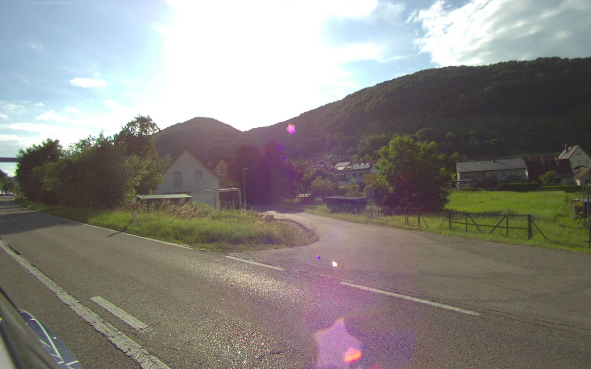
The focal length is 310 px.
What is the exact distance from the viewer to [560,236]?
11.6 meters

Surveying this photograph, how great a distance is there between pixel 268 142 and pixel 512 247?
41.9 meters

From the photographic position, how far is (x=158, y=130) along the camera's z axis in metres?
27.8

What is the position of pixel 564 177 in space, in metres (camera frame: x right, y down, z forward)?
(68.01, -1.37, 76.35)

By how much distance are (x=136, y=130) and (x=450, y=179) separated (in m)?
33.2

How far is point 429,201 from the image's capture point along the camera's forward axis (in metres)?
34.0

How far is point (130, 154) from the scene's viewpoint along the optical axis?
2392 centimetres

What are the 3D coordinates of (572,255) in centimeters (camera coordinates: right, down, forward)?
(702, 174, 767)

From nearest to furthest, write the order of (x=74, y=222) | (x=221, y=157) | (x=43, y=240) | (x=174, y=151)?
(x=43, y=240)
(x=74, y=222)
(x=174, y=151)
(x=221, y=157)

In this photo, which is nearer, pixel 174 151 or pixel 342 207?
pixel 342 207

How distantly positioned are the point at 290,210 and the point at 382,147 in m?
14.5

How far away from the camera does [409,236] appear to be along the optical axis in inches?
425

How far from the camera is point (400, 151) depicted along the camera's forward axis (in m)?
36.0

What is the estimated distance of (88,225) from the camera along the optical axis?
12.4 metres

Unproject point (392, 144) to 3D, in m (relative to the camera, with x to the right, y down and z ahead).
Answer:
(12.06, -4.50, 36.49)

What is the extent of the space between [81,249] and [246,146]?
1728 inches

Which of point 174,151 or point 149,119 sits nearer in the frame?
point 149,119

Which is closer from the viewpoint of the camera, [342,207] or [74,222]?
[74,222]

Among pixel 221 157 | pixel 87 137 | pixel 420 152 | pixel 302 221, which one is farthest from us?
pixel 221 157

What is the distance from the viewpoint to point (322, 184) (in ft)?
176

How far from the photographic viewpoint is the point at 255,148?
167ft

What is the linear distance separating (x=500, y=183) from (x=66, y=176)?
91154 mm

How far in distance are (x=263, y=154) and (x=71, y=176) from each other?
27722mm
